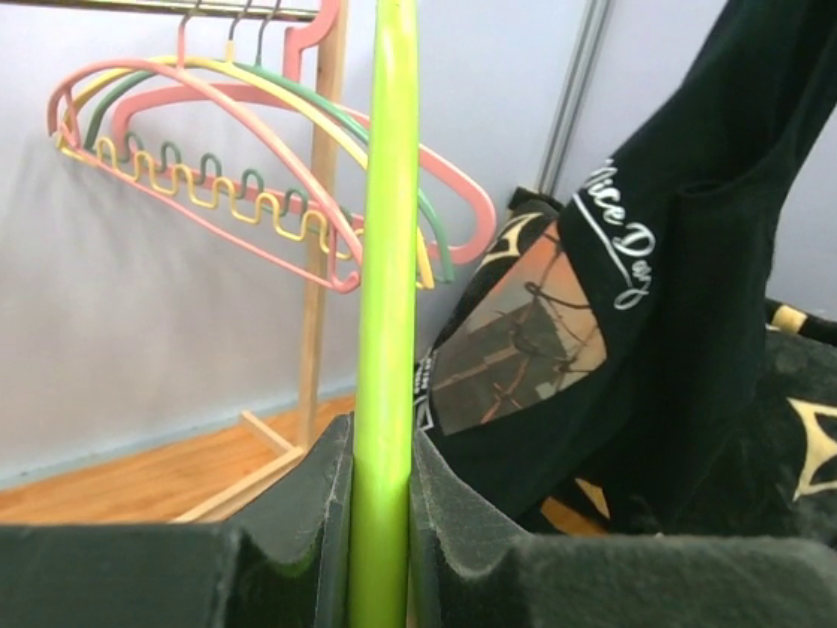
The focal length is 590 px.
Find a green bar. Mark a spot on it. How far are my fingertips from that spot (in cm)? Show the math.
Where the fingertips would meet: at (381, 437), depth ≈ 14.9 cm
Green bar: at (386, 347), depth ≈ 11.6 cm
Ahead = object depth - fingertip depth = 11.6 - 14.9 = -3.3 cm
Right of the fingertips ≈ 0.1 cm
Down from the fingertips ≈ -2.2 cm
Distance = √(ahead² + right² + down²) = √((-3.3)² + 0.1² + (-2.2)²) = 4.0 cm
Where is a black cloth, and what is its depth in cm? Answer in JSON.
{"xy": [606, 365], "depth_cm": 34.3}
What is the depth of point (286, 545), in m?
0.07
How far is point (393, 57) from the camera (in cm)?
14.3
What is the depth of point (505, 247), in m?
0.90
